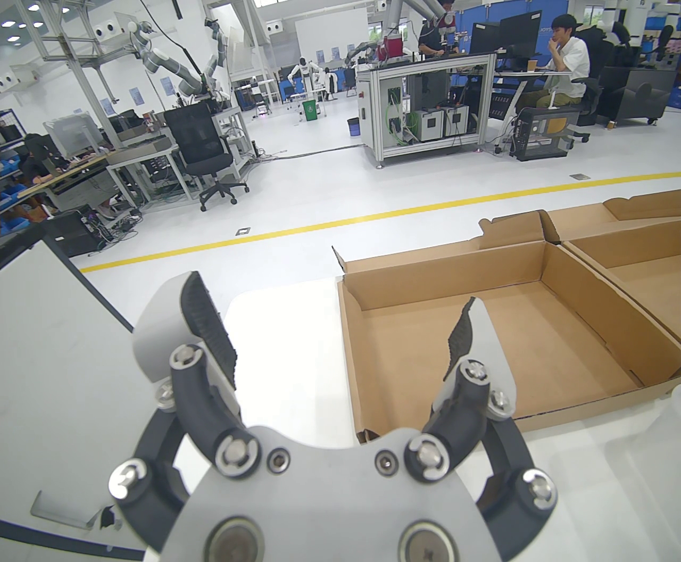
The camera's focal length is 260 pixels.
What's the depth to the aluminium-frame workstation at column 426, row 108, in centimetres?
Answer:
Estimated at 280 centimetres.
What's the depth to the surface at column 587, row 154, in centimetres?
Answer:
Estimated at 239 centimetres.
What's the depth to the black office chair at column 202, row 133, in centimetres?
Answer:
Estimated at 275 centimetres.
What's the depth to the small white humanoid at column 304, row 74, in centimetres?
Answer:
Estimated at 540 centimetres.
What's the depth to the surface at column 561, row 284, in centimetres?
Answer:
Estimated at 35 centimetres.
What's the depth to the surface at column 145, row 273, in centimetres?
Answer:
Estimated at 208 centimetres.
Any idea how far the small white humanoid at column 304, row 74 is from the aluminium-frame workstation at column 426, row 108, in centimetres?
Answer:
That's roughly 406 centimetres.
